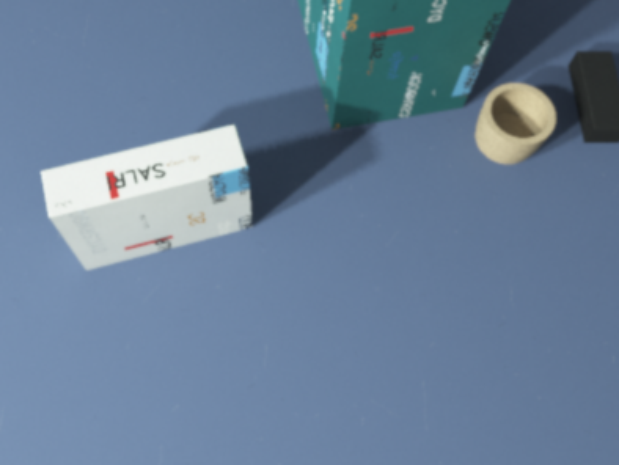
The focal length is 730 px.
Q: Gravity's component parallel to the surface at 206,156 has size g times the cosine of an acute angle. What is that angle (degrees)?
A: 90 degrees
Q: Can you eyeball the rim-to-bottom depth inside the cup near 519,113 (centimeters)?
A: 2.8 cm
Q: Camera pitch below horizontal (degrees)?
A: 68 degrees
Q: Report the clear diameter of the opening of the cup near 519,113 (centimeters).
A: 3.8 cm
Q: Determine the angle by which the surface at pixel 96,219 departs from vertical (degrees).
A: 0 degrees
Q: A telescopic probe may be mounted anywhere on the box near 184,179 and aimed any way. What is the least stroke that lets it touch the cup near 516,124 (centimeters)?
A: 16.5 cm
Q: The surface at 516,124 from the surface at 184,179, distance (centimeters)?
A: 24.8 cm
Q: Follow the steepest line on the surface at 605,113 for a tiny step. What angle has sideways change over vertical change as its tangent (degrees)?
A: 90 degrees
